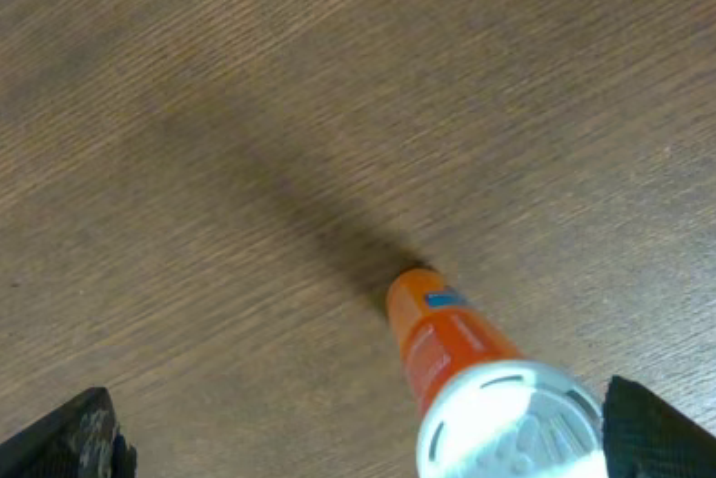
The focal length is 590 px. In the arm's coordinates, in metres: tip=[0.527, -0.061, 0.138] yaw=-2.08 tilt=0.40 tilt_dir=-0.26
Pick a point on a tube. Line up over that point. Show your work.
Tube: pixel (477, 389)
Going straight down, the gripper lands at: (375, 277)
Gap right in the image ≈ 0.023 m
Gap up in the image ≈ 0.004 m
Image right, in the arm's axes = (cos(yaw), sin(yaw)) = (cos(-2.08), sin(-2.08)) = (-0.487, -0.873)
Image up, in the arm's axes = (-sin(yaw), cos(yaw)) = (0.873, -0.487)
Move = gap right × image right + gap up × image up = 0.023 × (-0.487, -0.873) + 0.004 × (0.873, -0.487) = (-0.008, -0.022) m
Target = tip + move = (0.527, -0.061) + (-0.008, -0.022) = (0.519, -0.083) m
Length of the move = √((-0.008)² + (-0.022)²) = 0.023 m
Lined up already (within 0.02 m)? 0.023 ≥ 0.02, so no
